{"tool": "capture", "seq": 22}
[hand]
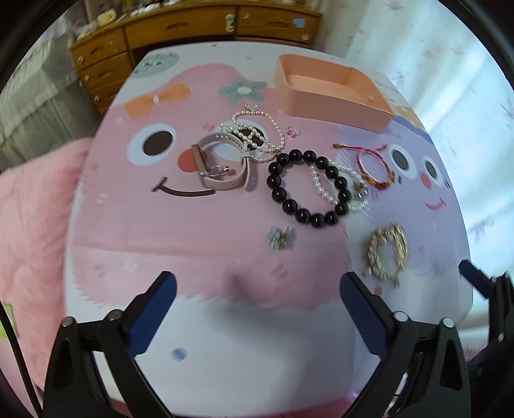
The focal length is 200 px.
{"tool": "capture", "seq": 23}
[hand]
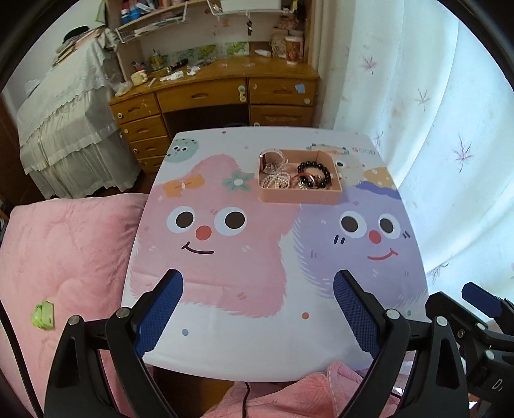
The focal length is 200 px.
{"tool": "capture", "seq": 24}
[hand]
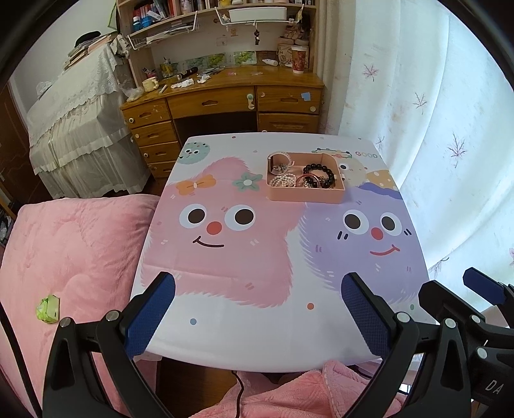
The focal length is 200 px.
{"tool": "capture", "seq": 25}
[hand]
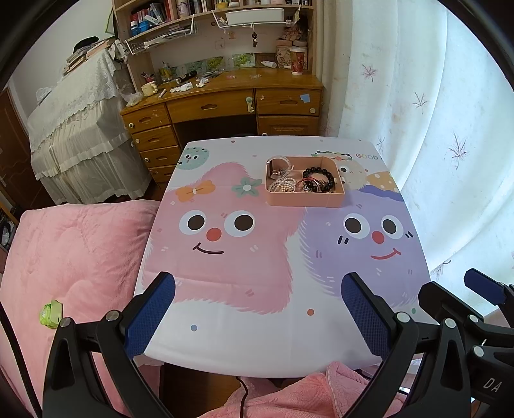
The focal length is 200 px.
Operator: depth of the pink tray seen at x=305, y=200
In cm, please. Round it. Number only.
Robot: 43
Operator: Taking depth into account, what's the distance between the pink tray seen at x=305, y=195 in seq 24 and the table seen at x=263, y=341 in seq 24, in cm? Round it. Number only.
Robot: 31
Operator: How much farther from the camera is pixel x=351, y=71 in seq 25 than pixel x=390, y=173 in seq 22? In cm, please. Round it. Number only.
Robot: 23
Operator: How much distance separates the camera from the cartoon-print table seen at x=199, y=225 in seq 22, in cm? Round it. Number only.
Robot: 18
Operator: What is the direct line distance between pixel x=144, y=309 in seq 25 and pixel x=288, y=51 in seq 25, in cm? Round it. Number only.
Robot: 137
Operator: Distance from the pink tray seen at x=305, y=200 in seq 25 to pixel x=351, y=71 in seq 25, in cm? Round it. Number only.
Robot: 49
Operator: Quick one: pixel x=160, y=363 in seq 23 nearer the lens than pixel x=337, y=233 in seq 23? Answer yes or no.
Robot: Yes
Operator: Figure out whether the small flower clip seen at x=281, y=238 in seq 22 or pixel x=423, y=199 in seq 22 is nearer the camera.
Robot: small flower clip seen at x=281, y=238 in seq 22
